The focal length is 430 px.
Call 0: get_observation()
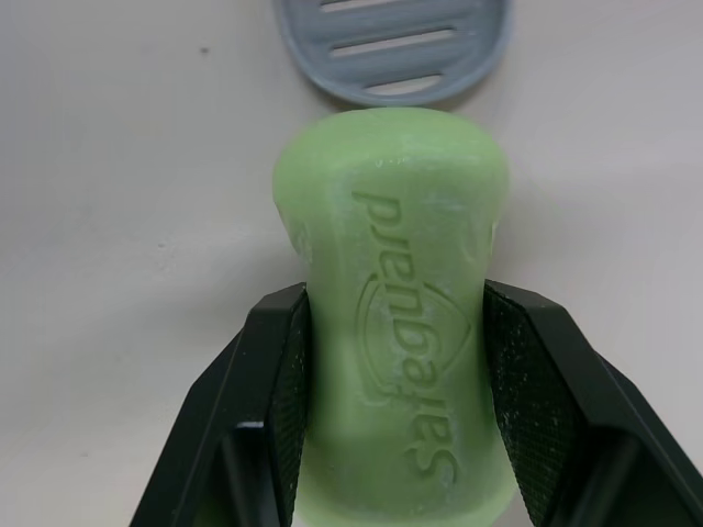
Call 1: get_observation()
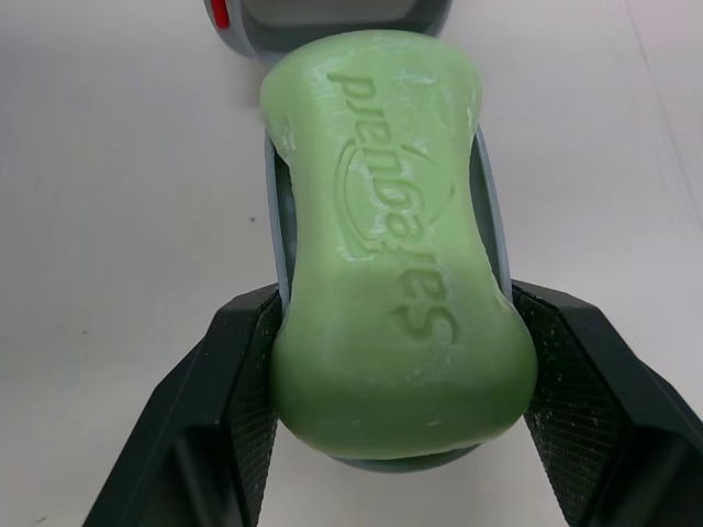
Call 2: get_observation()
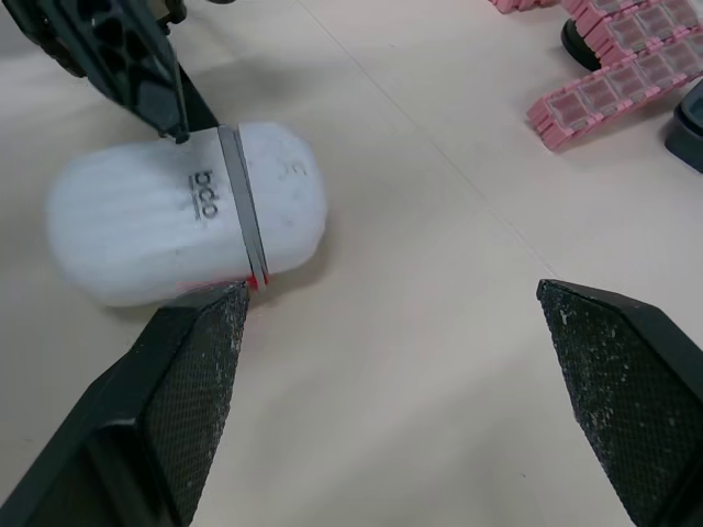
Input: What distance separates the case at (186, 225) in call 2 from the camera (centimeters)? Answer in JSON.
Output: {"value_cm": 16}
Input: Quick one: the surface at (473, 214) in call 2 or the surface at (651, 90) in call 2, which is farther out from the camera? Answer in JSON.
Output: {"value": "surface at (651, 90) in call 2"}
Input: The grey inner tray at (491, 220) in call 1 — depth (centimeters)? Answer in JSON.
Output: {"value_cm": 9}
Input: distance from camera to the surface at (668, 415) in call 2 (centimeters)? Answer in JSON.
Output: {"value_cm": 6}
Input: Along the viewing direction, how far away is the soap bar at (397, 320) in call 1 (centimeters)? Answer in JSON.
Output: {"value_cm": 7}
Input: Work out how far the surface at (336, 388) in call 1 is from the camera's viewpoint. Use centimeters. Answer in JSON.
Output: {"value_cm": 7}
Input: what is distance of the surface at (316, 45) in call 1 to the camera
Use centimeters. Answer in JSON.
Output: {"value_cm": 9}
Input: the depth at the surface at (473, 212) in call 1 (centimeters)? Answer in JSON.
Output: {"value_cm": 8}
